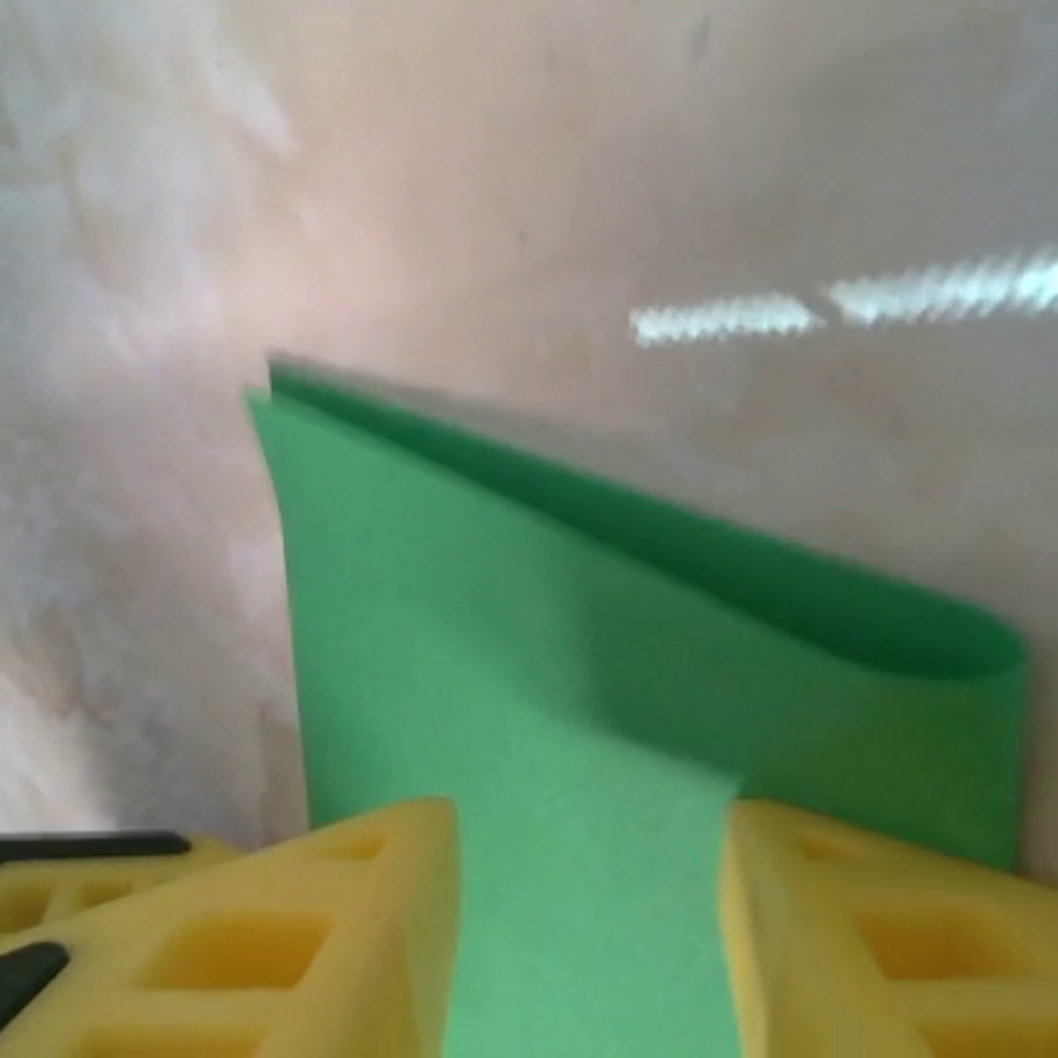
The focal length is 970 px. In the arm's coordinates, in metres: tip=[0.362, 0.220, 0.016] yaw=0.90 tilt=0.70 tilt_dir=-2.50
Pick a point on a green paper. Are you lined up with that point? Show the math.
Green paper: at (543, 644)
Spot straight below the gripper: (625, 819)
Gap right in the image ≈ -0.011 m
Gap up in the image ≈ 0.017 m
Image right, in the arm's axes = (cos(yaw), sin(yaw)) = (cos(0.90), sin(0.90)) = (0.622, 0.783)
Image up, in the arm's axes = (-sin(yaw), cos(yaw)) = (-0.783, 0.622)
Move = gap right · image right + gap up · image up = -0.011 · (0.622, 0.783) + 0.017 · (-0.783, 0.622) = (-0.020, 0.002) m
Target = tip + move = (0.362, 0.220) + (-0.020, 0.002) = (0.342, 0.222) m
Length of the move = √((-0.020)² + 0.002²) = 0.02010 m
Lined up (within 0.02 m)? 0.02010 ≥ 0.02, so no
